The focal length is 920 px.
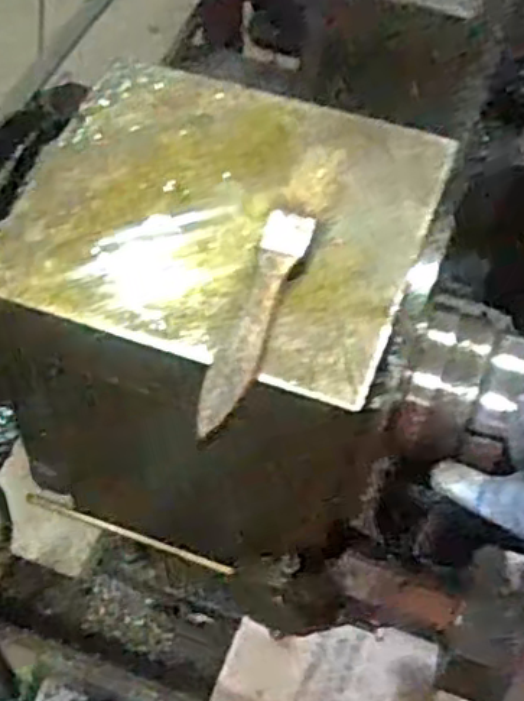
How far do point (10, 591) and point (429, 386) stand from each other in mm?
336

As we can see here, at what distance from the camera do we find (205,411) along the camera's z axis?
34.2 centimetres

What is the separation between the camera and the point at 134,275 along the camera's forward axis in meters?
0.389

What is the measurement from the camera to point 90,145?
1.409ft

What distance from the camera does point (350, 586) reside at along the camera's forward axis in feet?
1.641

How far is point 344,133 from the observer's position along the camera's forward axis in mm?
441

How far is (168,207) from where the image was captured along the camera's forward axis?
1.351 feet

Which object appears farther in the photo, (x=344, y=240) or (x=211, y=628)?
(x=211, y=628)

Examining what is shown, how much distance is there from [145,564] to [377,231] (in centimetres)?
31.6

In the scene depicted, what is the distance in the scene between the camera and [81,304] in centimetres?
37.8

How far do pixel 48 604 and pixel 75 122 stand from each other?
0.331 metres

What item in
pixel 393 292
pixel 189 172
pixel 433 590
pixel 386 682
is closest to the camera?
pixel 393 292

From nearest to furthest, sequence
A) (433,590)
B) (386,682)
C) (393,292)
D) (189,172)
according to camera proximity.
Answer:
(393,292)
(189,172)
(433,590)
(386,682)

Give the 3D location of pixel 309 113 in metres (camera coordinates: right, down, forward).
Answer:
(0.021, -0.109, 0.446)

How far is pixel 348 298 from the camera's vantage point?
384 millimetres

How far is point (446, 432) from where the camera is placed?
42.2 centimetres

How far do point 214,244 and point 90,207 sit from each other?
59 millimetres

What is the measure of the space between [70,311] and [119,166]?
0.083m

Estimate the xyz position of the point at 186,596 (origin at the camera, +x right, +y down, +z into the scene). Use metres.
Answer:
(-0.051, 0.168, 0.611)

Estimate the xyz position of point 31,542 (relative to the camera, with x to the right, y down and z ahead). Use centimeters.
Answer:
(-16.0, 13.2, 61.3)

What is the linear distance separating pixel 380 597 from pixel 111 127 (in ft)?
0.927

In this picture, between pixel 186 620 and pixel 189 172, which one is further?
pixel 186 620

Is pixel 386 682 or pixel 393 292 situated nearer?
pixel 393 292
